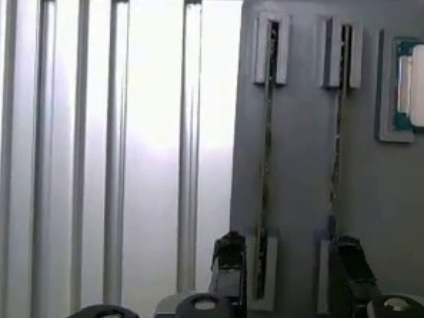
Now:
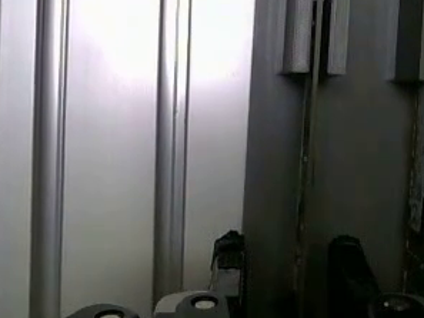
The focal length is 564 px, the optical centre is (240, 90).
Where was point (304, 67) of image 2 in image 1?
[262, 80]
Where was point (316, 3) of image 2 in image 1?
[269, 43]
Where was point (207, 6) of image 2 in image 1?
[210, 42]
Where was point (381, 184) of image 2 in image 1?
[316, 149]
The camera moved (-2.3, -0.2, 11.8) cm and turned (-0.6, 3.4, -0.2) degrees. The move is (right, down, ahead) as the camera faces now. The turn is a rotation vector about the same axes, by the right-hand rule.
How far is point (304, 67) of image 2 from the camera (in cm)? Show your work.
Same point in image 1: (262, 80)
Lens distortion: small
With the camera's turn undone = (262, 80) rotated by (0.6, -3.4, 0.2) degrees = (229, 74)
Parallax in x = 229 - 304 = -75 px
Pixels from centre = 229 - 240 = -11 px
Depth = (focal length * move right - pixels from centre * move ahead) / parallax = (564 * (-2.3) - (-11) * 11.8) / (-75) = (-1297.2 - (-129.8)) / (-75) = -1167.4 / (-75) = 15.6 cm
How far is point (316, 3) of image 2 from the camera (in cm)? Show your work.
Same point in image 1: (269, 43)
Lens distortion: small
With the camera's turn undone = (269, 43) rotated by (0.6, -3.4, 0.2) degrees = (236, 37)
Parallax in x = 236 - 316 = -80 px
Pixels from centre = 236 - 240 = -4 px
Depth = (focal length * move right - pixels from centre * move ahead) / parallax = (564 * (-2.3) - (-4) * 11.8) / (-80) = (-1297.2 - (-47.2)) / (-80) = -1250 / (-80) = 15.6 cm
